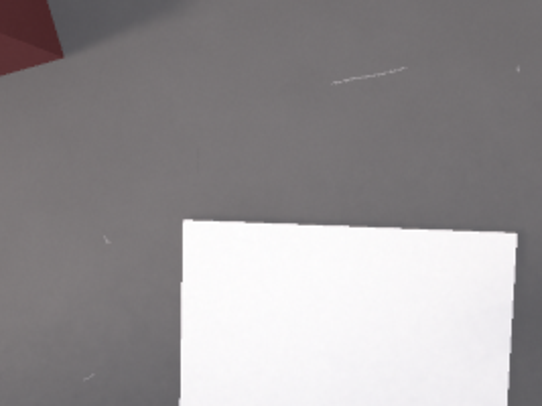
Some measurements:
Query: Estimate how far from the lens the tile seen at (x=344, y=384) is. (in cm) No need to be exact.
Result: Roughly 21 centimeters.
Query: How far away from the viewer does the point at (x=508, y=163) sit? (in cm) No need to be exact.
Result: Roughly 20 centimeters.
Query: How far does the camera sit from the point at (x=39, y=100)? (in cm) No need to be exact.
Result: Roughly 22 centimeters.
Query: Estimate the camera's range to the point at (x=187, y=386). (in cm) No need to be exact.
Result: Roughly 22 centimeters.
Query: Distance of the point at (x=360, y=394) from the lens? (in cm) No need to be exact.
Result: Roughly 21 centimeters.
